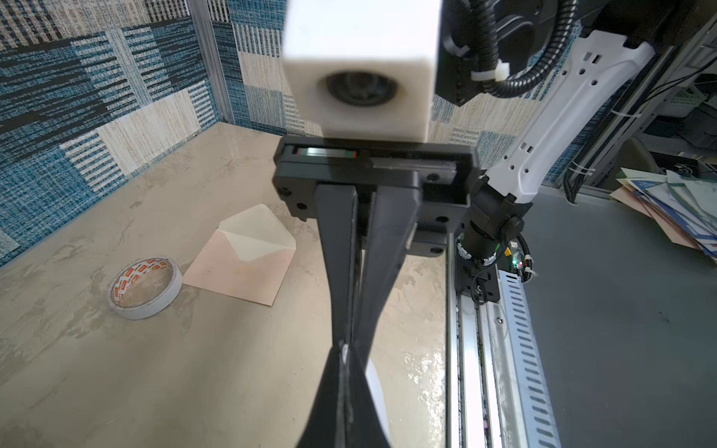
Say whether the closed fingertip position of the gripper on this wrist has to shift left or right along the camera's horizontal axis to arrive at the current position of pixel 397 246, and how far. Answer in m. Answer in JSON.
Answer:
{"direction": "right", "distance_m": 0.023}

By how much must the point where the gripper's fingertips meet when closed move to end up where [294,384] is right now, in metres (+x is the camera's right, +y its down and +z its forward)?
(-0.064, 0.153, 0.231)

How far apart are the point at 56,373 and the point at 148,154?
485 millimetres

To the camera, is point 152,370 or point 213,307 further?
point 213,307

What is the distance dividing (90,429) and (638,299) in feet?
2.688

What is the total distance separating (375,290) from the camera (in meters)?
0.104

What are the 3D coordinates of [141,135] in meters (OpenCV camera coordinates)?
(-0.497, -0.184, 0.615)

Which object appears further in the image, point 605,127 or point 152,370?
point 605,127

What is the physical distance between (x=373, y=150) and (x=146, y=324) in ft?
1.389

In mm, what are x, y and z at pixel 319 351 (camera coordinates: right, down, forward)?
(-35, 178, 354)

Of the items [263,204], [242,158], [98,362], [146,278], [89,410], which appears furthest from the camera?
[242,158]

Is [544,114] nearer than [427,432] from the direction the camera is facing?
No

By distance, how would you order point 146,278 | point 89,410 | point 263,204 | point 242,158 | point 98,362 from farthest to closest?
point 242,158 → point 263,204 → point 146,278 → point 98,362 → point 89,410

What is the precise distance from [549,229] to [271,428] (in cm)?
63.0

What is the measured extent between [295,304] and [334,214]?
0.323m

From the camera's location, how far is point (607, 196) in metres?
0.639

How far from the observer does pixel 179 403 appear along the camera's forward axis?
30.5cm

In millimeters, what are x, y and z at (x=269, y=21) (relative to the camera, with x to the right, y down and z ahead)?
(-189, -465, 640)

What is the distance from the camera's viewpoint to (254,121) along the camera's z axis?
33.21 inches

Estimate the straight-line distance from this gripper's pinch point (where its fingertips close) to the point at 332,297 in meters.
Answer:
0.023

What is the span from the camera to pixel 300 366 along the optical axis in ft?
1.114

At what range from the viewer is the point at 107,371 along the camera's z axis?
1.056 ft

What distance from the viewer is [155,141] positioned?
25.70 inches

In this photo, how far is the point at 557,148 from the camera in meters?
0.330

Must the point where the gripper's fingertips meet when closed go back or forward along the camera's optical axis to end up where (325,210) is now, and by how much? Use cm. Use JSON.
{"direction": "forward", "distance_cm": 2.0}

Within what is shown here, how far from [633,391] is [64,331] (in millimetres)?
790

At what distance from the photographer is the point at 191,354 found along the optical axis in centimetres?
34.1
